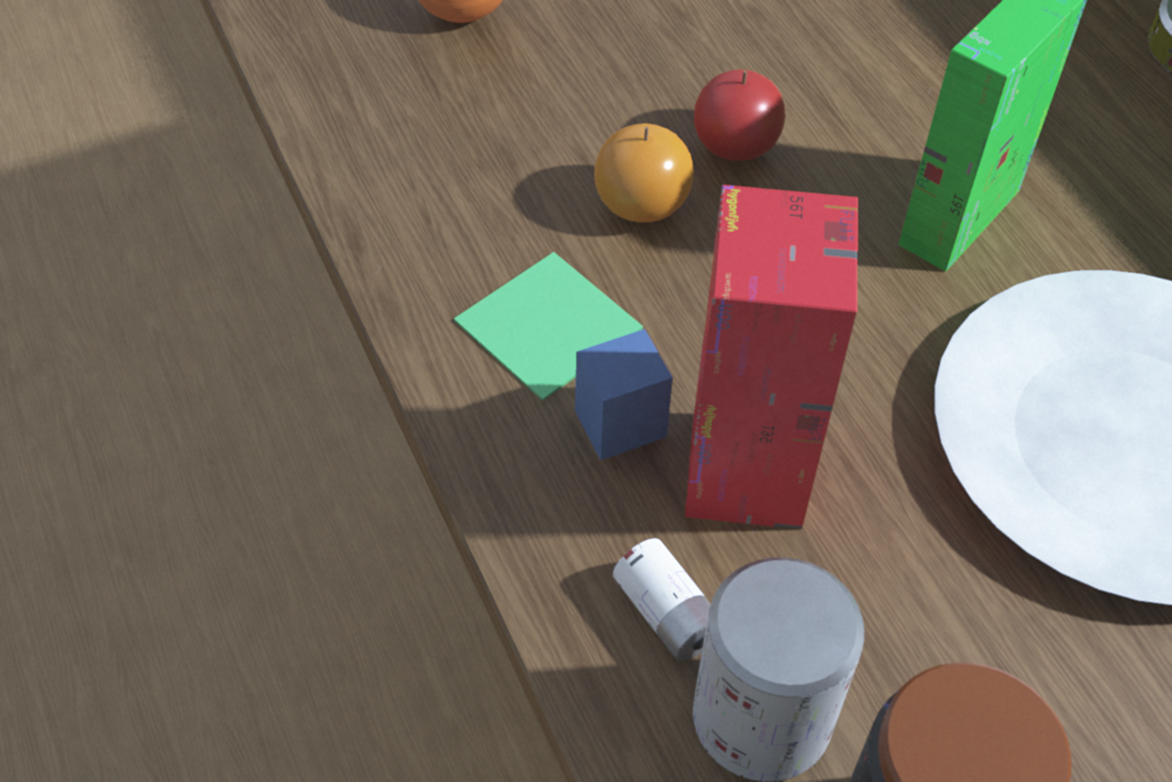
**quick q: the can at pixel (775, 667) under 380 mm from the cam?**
No

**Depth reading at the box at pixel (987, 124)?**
About 874 mm

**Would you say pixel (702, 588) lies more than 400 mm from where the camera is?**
Yes

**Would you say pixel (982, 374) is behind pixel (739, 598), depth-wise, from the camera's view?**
Yes

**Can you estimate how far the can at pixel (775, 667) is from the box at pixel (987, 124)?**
About 375 mm

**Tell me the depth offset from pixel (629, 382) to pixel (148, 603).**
About 651 mm

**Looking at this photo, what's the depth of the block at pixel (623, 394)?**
About 840 mm

